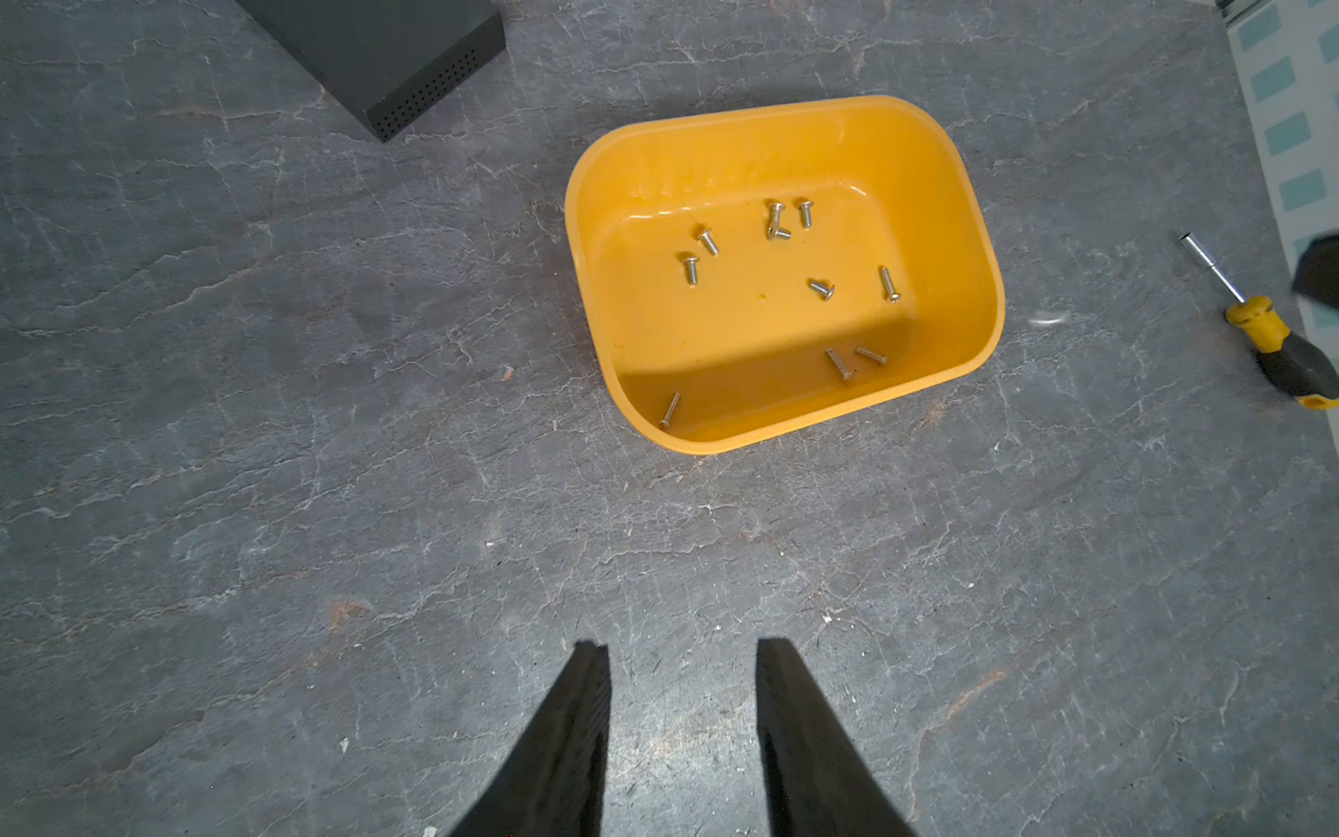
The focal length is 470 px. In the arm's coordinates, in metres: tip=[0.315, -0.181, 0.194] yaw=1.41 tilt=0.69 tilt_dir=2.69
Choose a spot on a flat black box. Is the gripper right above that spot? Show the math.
Flat black box: pixel (384, 49)
Spot straight below the gripper: (601, 563)
Error right in the image ≈ -0.128 m
Error up in the image ≈ 0.261 m
Image right, in the arm's axes = (cos(yaw), sin(yaw)) = (cos(1.41), sin(1.41)) = (0.160, 0.987)
Image up, in the arm's axes = (-sin(yaw), cos(yaw)) = (-0.987, 0.160)
Move = error right × image right + error up × image up = -0.128 × (0.160, 0.987) + 0.261 × (-0.987, 0.160) = (-0.278, -0.085) m
Target = tip + move = (0.315, -0.181) + (-0.278, -0.085) = (0.037, -0.266) m
Length of the move = √((-0.278)² + (-0.085)²) = 0.291 m
Lined up (within 0.02 m)? 0.291 ≥ 0.02, so no
